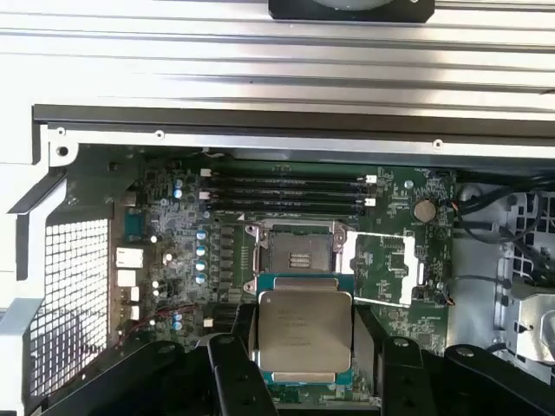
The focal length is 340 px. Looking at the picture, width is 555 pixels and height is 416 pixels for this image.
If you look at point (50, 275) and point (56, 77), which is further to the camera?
point (50, 275)

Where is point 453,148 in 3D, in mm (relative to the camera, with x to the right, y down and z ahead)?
(87, -31, 169)

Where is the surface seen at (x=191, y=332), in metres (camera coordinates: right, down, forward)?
(-0.084, 0.115, 0.328)

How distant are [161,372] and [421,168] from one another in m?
0.293

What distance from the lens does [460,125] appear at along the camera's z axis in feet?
0.552

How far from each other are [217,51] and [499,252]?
325 mm

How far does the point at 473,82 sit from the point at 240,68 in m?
0.116

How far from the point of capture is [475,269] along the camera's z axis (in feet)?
1.115

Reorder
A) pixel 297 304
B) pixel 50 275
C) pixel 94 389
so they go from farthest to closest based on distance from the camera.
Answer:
pixel 50 275 → pixel 297 304 → pixel 94 389

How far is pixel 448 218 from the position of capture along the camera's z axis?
32.3cm

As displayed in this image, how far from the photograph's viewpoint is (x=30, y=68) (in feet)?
0.557

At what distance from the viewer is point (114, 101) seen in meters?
0.170

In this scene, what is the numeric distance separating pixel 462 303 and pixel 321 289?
253mm

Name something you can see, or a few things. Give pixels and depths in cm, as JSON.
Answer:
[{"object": "cpu", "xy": [303, 334], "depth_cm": 15.8}, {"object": "green motherboard", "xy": [174, 225], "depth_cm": 32.4}]

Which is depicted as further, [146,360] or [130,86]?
[130,86]

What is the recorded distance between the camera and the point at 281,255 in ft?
1.057

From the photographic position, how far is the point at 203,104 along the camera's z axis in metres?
0.169

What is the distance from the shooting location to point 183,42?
168mm
